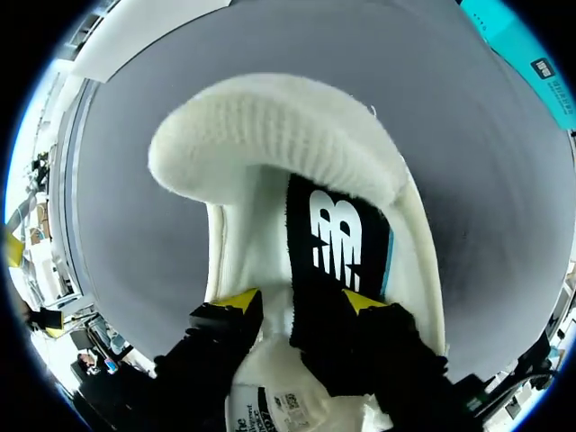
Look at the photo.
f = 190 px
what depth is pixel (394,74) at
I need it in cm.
11.3
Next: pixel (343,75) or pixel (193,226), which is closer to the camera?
pixel (343,75)
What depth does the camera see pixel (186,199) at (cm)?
15.6
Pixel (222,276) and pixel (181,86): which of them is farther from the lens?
pixel (181,86)
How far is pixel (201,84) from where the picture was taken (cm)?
13.6
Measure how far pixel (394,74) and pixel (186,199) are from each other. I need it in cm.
22.4
